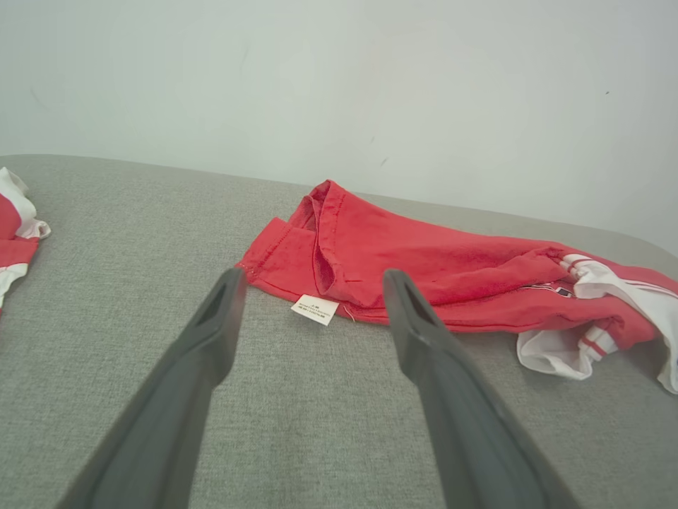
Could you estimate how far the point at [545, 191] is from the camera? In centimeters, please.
77.2

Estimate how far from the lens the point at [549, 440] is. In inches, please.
8.3

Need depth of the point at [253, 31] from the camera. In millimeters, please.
522

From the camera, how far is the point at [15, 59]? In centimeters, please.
46.7

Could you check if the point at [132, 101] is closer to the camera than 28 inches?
yes

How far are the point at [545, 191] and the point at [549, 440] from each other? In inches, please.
27.1

